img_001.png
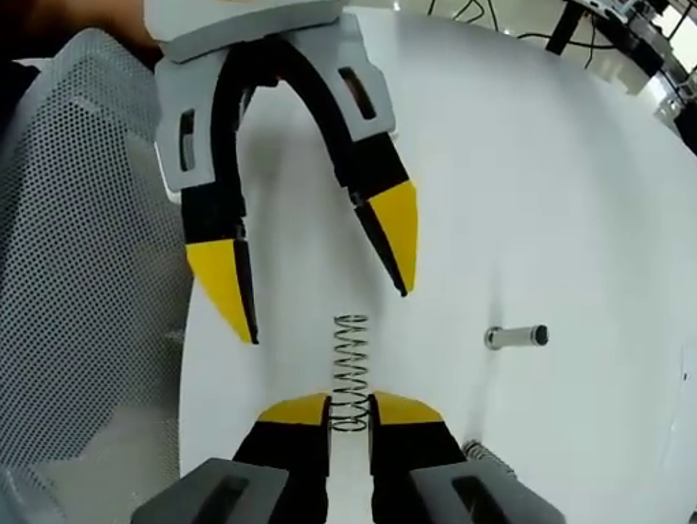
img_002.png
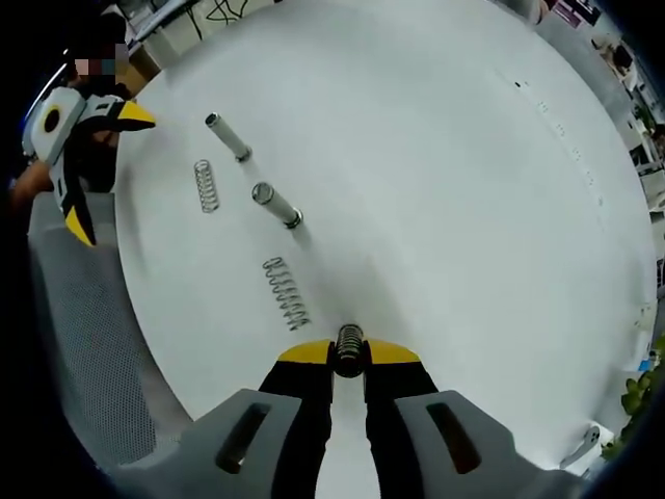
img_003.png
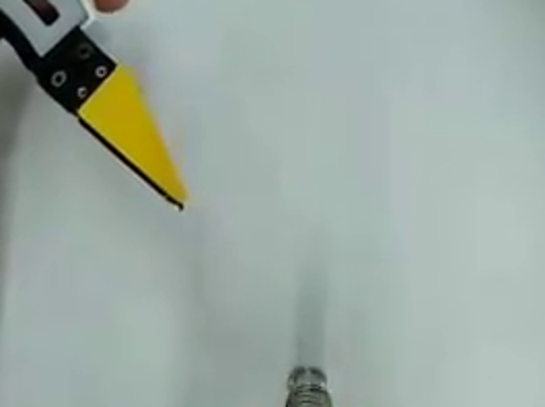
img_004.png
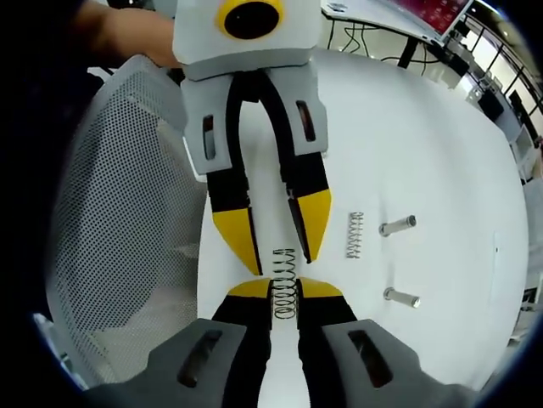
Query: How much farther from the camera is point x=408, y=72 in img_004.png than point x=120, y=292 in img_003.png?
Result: 10.7 centimeters
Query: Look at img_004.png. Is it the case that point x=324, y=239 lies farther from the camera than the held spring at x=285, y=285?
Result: Yes
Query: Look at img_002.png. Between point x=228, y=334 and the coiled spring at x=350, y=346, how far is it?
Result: Approx. 10.6 centimeters
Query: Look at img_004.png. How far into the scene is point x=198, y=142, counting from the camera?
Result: Approx. 9.1 centimeters
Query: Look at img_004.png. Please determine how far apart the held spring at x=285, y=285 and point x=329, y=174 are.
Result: Approx. 14.4 centimeters
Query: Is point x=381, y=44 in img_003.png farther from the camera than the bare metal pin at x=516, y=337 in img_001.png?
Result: Yes
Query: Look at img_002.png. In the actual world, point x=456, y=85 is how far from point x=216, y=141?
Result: Approx. 26.5 centimeters
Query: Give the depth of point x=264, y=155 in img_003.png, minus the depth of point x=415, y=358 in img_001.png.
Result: 3.4 centimeters
